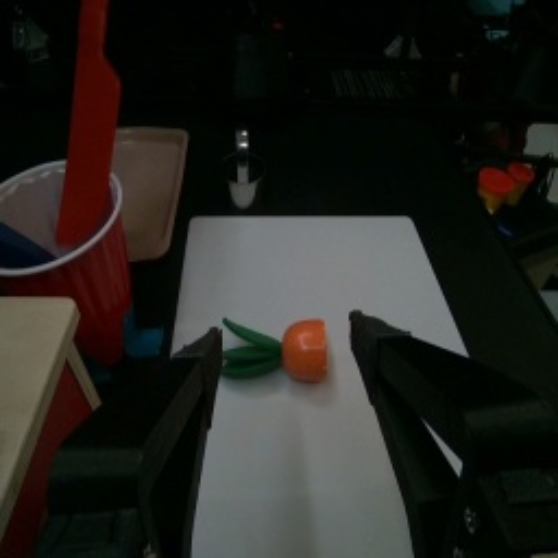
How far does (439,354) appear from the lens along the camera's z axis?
10.0 centimetres

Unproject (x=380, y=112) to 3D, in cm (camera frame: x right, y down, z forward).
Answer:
(18.8, -22.3, 59.1)

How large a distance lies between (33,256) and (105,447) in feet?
0.684

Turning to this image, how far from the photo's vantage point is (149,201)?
43.0 cm

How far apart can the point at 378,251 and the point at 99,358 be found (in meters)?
0.298

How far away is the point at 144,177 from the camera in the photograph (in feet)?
1.502

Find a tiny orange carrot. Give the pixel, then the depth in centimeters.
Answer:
(310, 349), 27.3 centimeters

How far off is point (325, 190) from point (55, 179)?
309mm

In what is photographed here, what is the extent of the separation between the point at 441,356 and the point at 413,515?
37mm

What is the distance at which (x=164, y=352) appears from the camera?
1.006 feet

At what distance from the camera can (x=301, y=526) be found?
0.762 ft

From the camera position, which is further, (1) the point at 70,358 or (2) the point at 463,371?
(1) the point at 70,358

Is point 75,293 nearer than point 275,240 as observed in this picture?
Yes

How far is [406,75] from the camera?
27.24 inches

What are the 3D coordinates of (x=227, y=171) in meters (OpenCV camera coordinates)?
(-0.057, -0.104, 0.424)

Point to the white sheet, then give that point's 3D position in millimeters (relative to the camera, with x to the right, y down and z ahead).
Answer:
[306,469], at (25, 106, 254)

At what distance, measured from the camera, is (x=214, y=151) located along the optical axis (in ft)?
1.647

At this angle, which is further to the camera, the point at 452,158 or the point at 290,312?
the point at 452,158

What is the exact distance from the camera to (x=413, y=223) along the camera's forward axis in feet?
1.394
